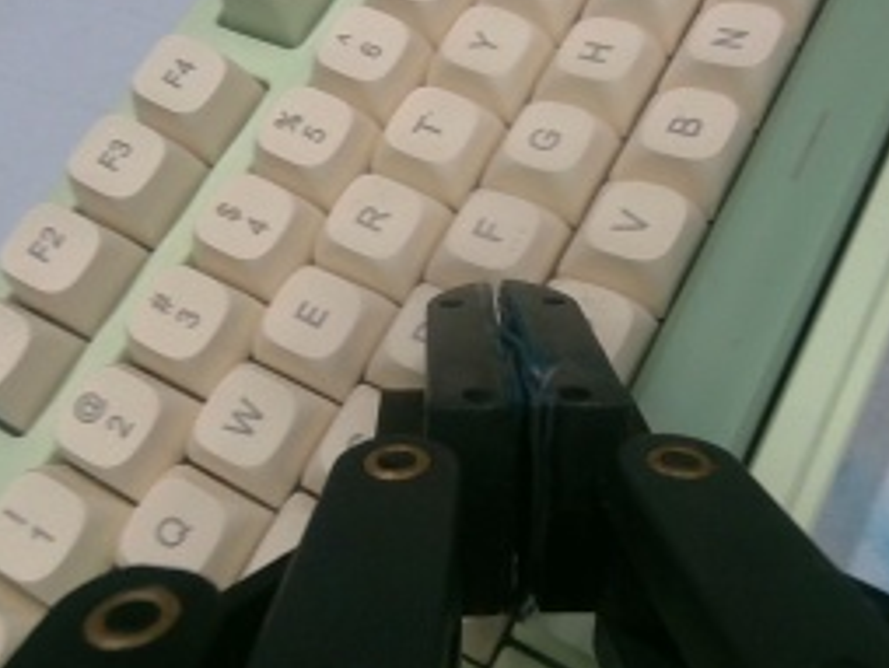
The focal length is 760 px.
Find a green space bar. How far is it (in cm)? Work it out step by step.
Position in the image: (761, 267)
Endpoints: (740, 175), (848, 225)
Span in pixels = √((848 − 740)² + (225 − 175)²) = 119 px
Actual span ≈ 1.8 cm
Depth = focal length × actual span ÷ span in pixels = 760 × 1.8 ÷ 119 = 11.5 cm
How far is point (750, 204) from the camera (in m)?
0.112
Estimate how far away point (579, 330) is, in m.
0.092
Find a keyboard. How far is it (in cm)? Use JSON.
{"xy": [673, 145], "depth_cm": 11.6}
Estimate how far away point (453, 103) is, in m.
0.126
